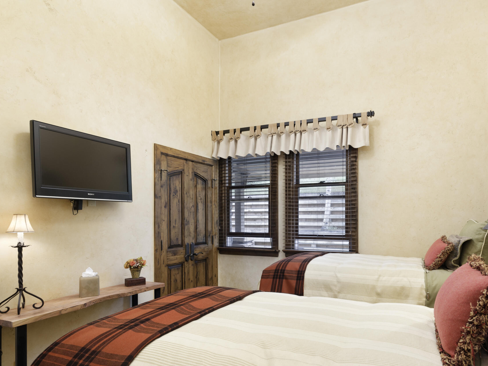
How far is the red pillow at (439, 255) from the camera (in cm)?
265.0
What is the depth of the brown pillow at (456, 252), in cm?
251.6
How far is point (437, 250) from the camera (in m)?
2.58
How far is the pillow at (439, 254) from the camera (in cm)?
265.0
